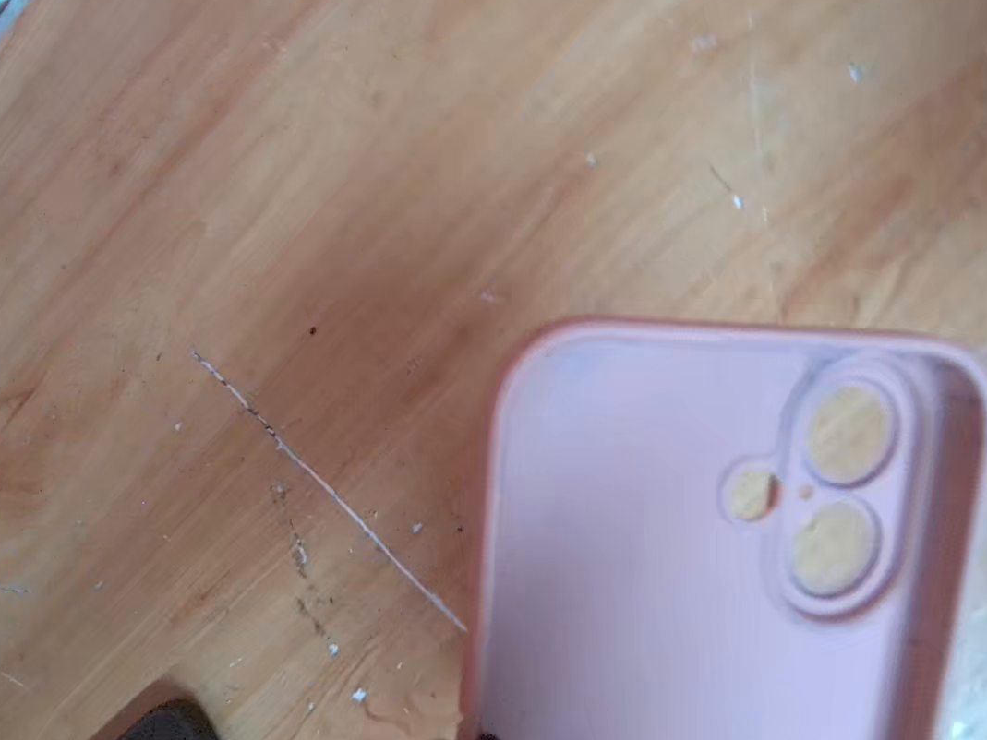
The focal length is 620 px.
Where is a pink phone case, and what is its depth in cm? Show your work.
Pixel: (692, 698)
Endpoints: (473, 634), (939, 684)
Size in pixels = sqrt((939 - 473)^2 + (684 - 634)^2) = 469 px
Real size: about 7.5 cm
Distance from the camera = focal length * real size / size in pixels = 620 * 7.5 / 469 = 9.9 cm
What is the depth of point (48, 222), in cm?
28.8
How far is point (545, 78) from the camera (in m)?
0.230
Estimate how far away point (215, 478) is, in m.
0.256
